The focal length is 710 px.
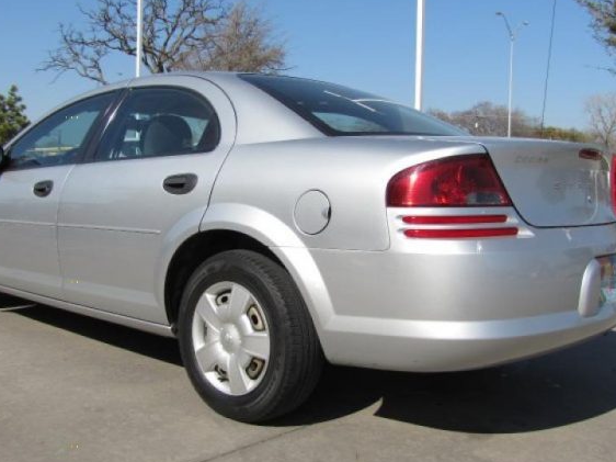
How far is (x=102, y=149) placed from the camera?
3981 mm

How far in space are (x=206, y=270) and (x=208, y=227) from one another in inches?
7.7

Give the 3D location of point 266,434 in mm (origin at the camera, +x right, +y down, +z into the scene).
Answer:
(-177, 871, 3055)

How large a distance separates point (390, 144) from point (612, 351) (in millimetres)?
2644

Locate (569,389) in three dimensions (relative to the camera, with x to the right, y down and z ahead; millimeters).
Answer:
(1386, 837, 3823)

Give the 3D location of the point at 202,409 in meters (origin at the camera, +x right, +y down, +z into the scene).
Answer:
(-0.50, 0.84, 3.33)

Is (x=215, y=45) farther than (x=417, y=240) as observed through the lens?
Yes

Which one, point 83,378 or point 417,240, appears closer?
point 417,240

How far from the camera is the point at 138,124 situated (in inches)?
152

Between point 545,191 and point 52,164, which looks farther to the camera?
point 52,164

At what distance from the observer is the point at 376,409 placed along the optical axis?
3.42 meters

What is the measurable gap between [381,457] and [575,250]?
45.8 inches

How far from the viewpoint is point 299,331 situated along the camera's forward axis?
9.53 feet

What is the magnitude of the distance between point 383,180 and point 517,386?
69.1 inches

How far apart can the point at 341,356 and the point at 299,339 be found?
0.18m

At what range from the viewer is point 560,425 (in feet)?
10.8

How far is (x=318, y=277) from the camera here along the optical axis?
9.32ft

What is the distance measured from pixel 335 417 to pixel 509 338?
3.16 feet

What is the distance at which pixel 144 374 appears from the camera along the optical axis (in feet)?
12.6

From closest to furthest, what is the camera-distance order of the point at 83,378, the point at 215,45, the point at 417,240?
the point at 417,240
the point at 83,378
the point at 215,45

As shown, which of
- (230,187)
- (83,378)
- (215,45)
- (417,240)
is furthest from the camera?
(215,45)

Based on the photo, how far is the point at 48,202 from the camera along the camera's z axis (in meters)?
4.10

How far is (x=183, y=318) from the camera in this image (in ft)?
10.9
